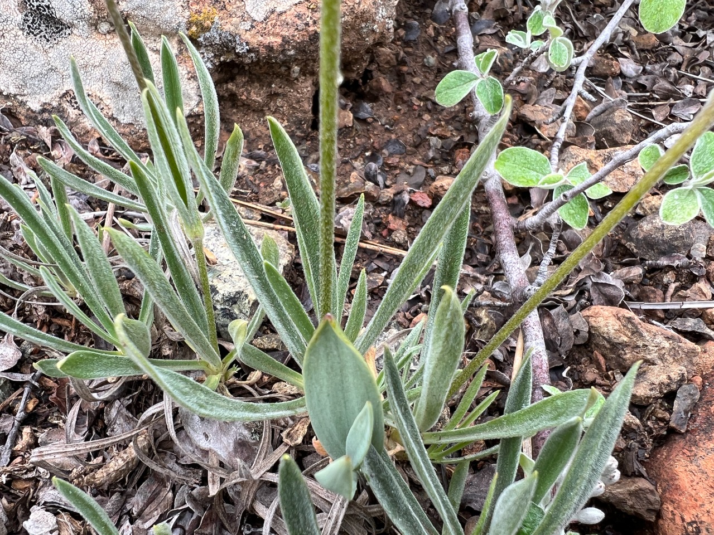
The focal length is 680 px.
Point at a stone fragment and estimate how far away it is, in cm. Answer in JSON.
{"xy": [636, 340], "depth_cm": 24.2}
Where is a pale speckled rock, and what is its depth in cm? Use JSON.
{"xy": [234, 277], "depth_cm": 25.4}
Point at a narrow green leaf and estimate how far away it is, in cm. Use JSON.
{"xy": [433, 234], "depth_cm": 17.0}
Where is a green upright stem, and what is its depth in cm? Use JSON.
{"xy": [206, 291], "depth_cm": 20.9}
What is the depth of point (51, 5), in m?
0.286
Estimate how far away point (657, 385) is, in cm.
23.1
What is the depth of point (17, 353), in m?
0.242
